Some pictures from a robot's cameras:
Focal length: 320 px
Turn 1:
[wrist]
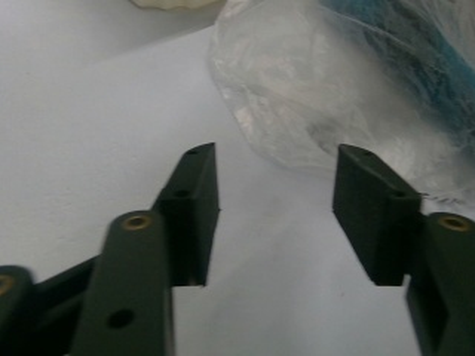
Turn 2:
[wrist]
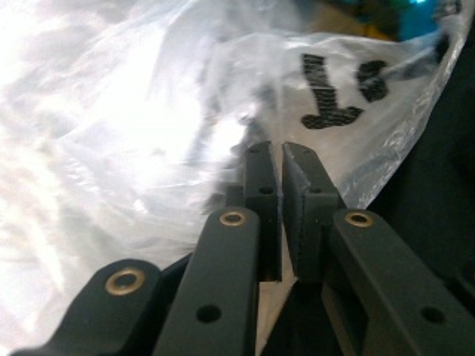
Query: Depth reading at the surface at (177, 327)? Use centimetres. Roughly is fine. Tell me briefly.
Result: The surface at (177, 327) sits about 5 centimetres away.
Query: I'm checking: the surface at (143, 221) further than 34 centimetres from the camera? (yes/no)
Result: no
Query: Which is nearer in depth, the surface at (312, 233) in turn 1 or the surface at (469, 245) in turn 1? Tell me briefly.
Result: It's the surface at (469, 245) in turn 1.
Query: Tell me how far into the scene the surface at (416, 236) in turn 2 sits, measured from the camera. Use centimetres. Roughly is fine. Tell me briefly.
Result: It's 16 centimetres away.
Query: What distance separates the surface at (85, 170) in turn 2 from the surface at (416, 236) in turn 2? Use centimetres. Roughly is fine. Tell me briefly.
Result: About 17 centimetres.
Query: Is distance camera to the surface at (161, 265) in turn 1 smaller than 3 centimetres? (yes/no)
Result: no
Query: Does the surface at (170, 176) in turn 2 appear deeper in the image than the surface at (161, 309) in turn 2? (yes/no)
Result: yes
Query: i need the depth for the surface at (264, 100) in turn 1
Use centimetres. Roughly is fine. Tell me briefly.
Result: Depth: 21 centimetres.
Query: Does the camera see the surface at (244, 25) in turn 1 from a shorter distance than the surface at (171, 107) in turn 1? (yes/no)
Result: no
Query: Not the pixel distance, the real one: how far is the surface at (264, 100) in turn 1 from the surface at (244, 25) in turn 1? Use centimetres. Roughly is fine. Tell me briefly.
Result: Around 9 centimetres, point to point.
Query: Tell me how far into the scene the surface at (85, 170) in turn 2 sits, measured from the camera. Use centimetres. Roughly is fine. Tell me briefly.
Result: 15 centimetres from the camera.
